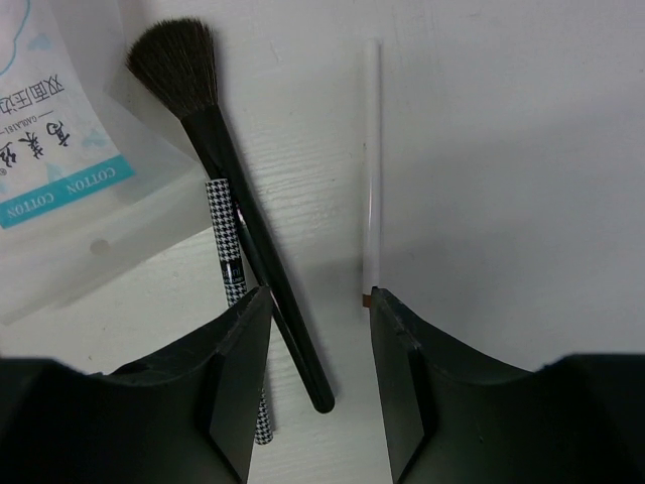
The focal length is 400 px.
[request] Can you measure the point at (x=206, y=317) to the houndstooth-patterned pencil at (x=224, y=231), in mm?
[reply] About 49 millimeters
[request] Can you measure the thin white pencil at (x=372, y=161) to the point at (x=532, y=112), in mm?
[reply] About 75 millimeters
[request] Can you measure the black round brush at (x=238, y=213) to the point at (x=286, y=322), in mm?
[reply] About 55 millimeters
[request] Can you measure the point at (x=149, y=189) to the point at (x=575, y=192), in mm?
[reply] About 188 millimeters
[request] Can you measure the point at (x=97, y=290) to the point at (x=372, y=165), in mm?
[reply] About 147 millimeters
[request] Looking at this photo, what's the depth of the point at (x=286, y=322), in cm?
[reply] About 18.4 centimeters
